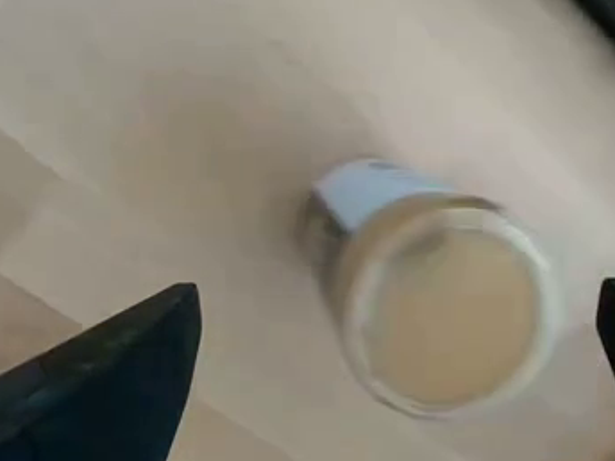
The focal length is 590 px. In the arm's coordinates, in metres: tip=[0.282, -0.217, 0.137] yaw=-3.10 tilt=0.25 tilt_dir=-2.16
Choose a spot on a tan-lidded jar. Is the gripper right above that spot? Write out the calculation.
Tan-lidded jar: pixel (437, 279)
Spot straight below the gripper: (359, 271)
Error right in the image ~ 0.020 m
Error up in the image ~ -0.003 m
Image right, in the arm's axes = (cos(yaw), sin(yaw)) = (cos(-3.10), sin(-3.10)) = (-0.999, -0.042)
Image up, in the arm's axes = (-sin(yaw), cos(yaw)) = (0.042, -0.999)
Move = error right * image right + error up * image up = 0.020 * (-0.999, -0.042) + (-0.003) * (0.042, -0.999) = (-0.020, 0.002) m
Goal = tip + move = (0.282, -0.217) + (-0.020, 0.002) = (0.262, -0.215) m
Length of the move = sqrt((-0.020)**2 + 0.002**2) = 0.02010 m
Lined up (within 0.02 m)? 0.02010 >= 0.02, so no
